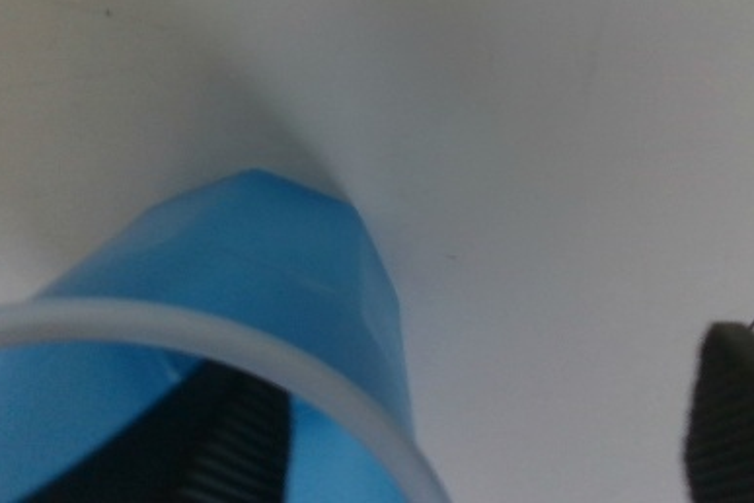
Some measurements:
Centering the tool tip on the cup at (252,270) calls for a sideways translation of 3.4 centimeters to the left.
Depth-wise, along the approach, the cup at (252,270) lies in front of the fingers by 1.6 centimeters.
